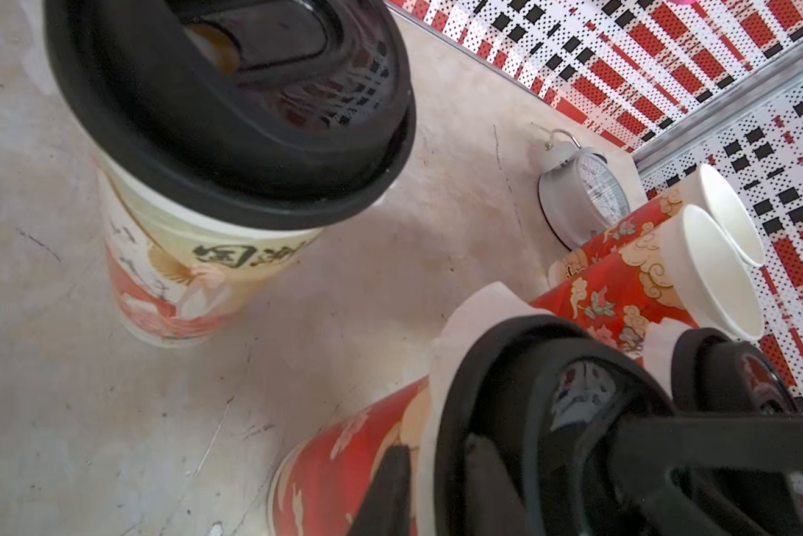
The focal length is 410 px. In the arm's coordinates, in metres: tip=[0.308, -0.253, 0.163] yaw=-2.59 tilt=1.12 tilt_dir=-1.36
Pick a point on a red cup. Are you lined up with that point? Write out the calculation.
Red cup: at (332, 476)
Where the gripper would land if lowered straight down: (435, 462)
Offset right in the picture ~ 0.006 m (measured in the arm's xy plane; from this camera angle, the point appears left of the landing spot)
Offset up in the picture ~ 0.001 m
Picture right, in the arm's axes = (cos(yaw), sin(yaw)) = (cos(-2.59), sin(-2.59)) = (-0.852, -0.524)
Picture up, in the arm's axes = (-sin(yaw), cos(yaw)) = (0.524, -0.852)
Move = offset right * picture right + offset up * picture up = 0.006 * (-0.852, -0.524) + 0.001 * (0.524, -0.852) = (-0.005, -0.004) m
Target = tip + move = (0.308, -0.253) + (-0.005, -0.004) = (0.303, -0.257) m
Length of the move = sqrt((-0.005)**2 + (-0.004)**2) = 0.006 m
Lined up (within 0.02 m)? 0.006 < 0.02, so yes
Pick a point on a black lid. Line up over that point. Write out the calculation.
Black lid: at (572, 393)
Where the gripper would land if lowered straight down: (435, 462)
Offset right in the picture ~ 0.026 m
Offset up in the picture ~ 0.014 m
Picture right, in the arm's axes = (cos(yaw), sin(yaw)) = (cos(-2.59), sin(-2.59)) = (-0.852, -0.524)
Picture up, in the arm's axes = (-sin(yaw), cos(yaw)) = (0.524, -0.852)
Move = offset right * picture right + offset up * picture up = 0.026 * (-0.852, -0.524) + 0.014 * (0.524, -0.852) = (-0.015, -0.026) m
Target = tip + move = (0.308, -0.253) + (-0.015, -0.026) = (0.293, -0.279) m
Length of the move = sqrt((-0.015)**2 + (-0.026)**2) = 0.030 m
Lined up to begin with (within 0.02 m)? 0.030 >= 0.02, so no
